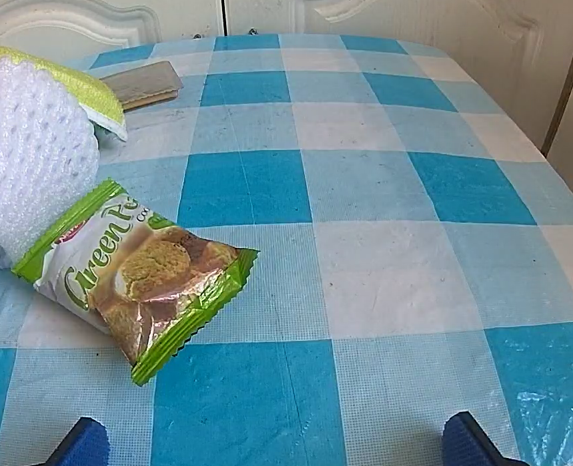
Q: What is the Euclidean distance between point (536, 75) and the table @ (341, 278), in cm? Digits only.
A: 44.2
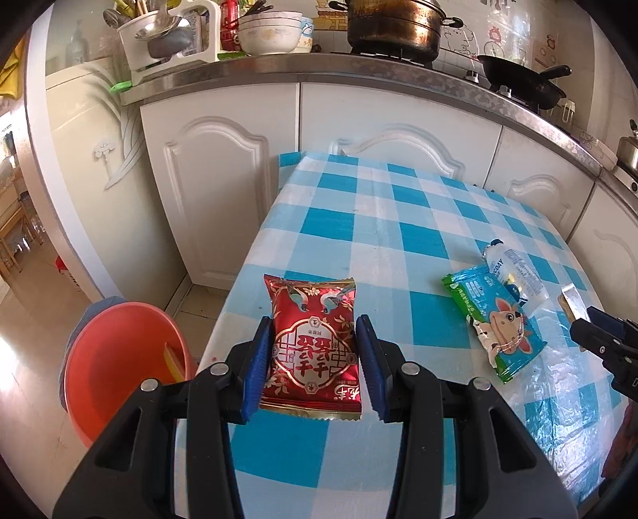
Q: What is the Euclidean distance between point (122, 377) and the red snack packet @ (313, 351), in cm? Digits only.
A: 40.9
